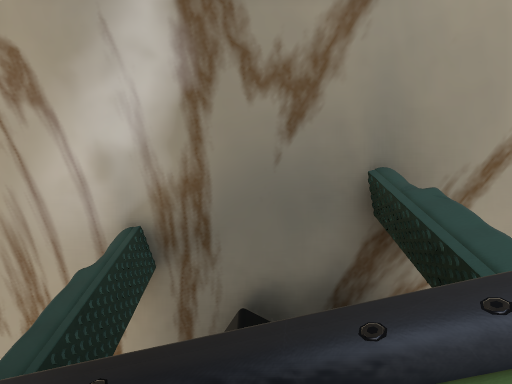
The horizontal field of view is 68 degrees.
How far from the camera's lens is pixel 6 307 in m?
0.201

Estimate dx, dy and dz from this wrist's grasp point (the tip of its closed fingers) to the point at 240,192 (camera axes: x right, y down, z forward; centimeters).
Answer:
(-0.8, -1.4, -0.4)

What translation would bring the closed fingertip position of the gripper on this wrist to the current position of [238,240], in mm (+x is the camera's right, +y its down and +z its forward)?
(-9, 10, 4)

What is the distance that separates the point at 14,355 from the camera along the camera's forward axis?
10.4 centimetres

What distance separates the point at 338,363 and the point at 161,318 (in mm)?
162

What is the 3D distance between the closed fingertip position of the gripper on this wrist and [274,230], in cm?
1.0

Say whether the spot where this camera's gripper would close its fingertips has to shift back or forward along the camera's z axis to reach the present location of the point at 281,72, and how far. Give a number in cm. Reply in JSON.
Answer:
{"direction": "back", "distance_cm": 2.1}

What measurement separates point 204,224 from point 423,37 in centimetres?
12.8

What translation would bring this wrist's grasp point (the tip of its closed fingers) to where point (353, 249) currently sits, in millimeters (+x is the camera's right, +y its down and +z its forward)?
(48, 15, 5)

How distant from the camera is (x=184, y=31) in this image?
6.26 inches

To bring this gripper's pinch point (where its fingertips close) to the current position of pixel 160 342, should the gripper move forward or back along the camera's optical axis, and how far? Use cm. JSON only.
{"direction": "forward", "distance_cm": 2.3}

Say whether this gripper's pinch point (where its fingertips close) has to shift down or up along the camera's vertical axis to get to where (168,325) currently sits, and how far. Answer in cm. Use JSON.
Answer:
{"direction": "down", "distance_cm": 5.8}

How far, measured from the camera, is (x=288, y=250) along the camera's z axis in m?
0.190

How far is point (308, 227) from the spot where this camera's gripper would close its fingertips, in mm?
25

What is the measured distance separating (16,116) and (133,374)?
0.484ft

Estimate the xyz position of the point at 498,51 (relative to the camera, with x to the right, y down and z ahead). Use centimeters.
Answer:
(10.3, -6.0, 16.1)

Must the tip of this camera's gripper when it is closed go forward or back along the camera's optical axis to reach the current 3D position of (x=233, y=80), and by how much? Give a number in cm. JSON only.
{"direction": "back", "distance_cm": 2.0}

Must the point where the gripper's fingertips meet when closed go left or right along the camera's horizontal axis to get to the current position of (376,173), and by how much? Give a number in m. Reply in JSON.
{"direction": "right", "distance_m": 0.053}

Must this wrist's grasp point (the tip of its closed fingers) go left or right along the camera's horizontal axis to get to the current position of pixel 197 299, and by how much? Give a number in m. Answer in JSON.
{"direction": "left", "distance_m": 0.031}

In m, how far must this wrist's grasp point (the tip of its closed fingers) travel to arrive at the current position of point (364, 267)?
0.060
